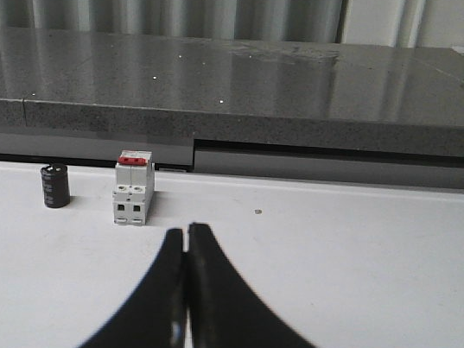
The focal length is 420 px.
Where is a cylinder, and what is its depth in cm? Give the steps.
Location: (54, 174)
Endpoints: (53, 164), (57, 208)
Size in the image = sqrt((57 - 53)^2 + (208 - 164)^2) = 44 px
Real size ≈ 5.3 cm
Depth = focal length * real size / size in the image = 420 * 5.3 / 44 = 50.6 cm
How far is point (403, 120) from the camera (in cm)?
54.7
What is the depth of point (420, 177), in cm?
58.7
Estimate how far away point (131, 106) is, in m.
0.558
